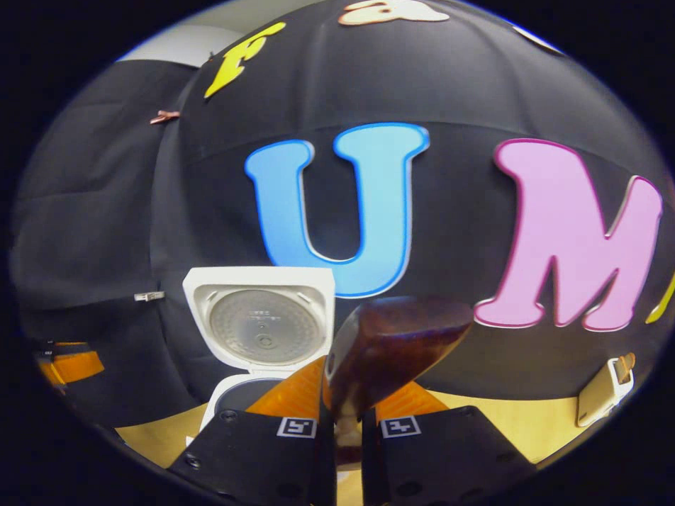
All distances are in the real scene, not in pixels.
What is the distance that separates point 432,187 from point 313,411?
0.904ft

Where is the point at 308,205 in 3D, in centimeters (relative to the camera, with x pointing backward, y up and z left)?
(-33.9, 8.2, 4.5)

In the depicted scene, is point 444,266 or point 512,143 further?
point 444,266

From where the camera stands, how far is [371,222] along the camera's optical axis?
11.92 inches

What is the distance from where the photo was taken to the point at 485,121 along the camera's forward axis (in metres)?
0.187

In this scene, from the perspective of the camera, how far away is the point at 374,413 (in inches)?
2.79

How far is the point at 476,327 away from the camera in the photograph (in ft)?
0.938

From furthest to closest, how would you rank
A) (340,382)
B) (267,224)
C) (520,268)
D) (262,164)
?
1. (267,224)
2. (262,164)
3. (520,268)
4. (340,382)

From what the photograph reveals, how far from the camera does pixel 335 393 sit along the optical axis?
0.224 feet

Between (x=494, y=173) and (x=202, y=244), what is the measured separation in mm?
531

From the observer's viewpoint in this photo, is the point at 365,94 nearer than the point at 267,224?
Yes

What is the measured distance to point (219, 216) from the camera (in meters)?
0.397

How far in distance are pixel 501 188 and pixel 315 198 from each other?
257 mm

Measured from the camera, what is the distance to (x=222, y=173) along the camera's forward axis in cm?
35.4

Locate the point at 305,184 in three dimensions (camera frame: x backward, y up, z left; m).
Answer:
(-0.328, 0.117, 0.047)

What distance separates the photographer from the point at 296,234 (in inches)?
14.34

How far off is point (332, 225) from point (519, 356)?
1.367 feet

